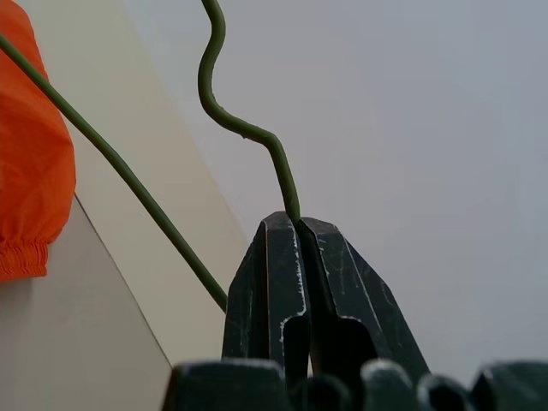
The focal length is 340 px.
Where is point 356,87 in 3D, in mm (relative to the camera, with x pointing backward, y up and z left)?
(-585, 203, -152)

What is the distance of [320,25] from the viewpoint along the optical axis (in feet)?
1.93

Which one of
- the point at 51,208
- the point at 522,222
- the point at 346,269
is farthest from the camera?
the point at 522,222

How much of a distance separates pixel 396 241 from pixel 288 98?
12.62 inches

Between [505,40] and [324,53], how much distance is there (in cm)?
28.8

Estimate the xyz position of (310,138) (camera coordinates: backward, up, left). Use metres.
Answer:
(-0.605, 0.118, -0.074)

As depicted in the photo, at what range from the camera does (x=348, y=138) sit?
1.950ft

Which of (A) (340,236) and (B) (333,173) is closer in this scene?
(A) (340,236)

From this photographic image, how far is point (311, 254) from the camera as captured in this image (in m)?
0.07

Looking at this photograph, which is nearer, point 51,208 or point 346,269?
point 346,269

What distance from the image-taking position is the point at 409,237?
584 mm

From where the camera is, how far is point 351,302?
6.1cm

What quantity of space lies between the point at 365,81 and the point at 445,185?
0.23 m

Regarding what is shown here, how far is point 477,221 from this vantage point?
1.836 feet

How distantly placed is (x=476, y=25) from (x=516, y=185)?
10.64 inches

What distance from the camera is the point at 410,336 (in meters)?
0.06

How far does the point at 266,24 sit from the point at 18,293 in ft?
1.82

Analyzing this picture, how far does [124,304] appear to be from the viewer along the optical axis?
0.34m

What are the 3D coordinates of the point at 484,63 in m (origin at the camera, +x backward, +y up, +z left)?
(-0.544, 0.230, -0.352)

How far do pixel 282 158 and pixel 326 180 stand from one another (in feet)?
1.72

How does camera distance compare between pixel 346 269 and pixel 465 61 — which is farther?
pixel 465 61

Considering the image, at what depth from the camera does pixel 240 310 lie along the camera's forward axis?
2.43 inches

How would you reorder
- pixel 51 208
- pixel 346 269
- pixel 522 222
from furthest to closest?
pixel 522 222 > pixel 51 208 > pixel 346 269
